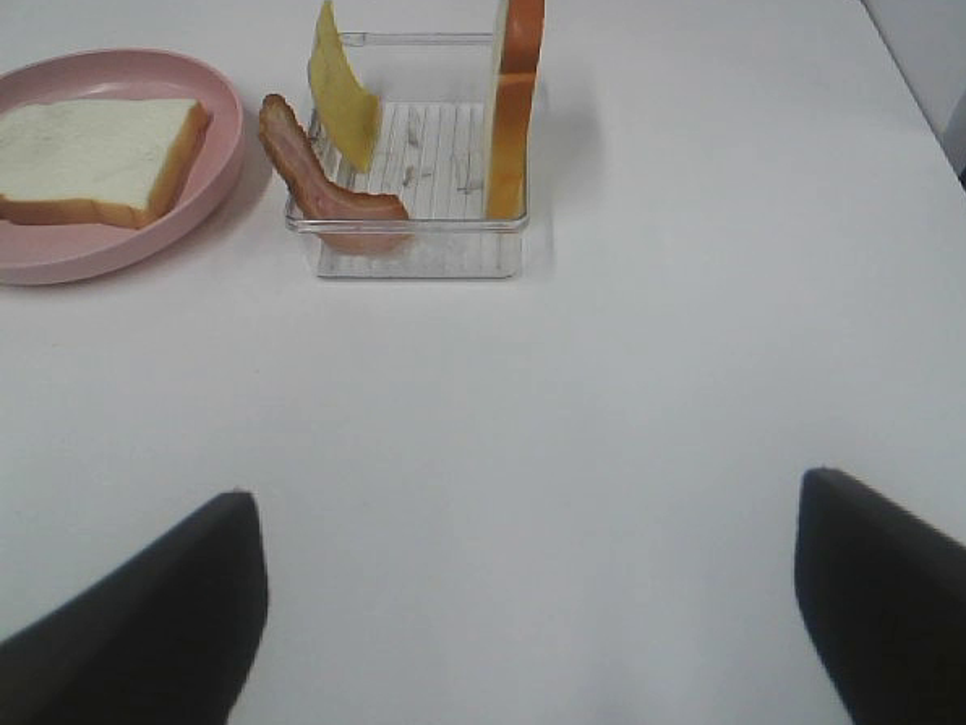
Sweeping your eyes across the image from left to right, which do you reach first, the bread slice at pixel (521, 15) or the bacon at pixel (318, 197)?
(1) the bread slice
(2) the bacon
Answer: 2
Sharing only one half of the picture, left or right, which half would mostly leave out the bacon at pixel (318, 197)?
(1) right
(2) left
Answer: 1
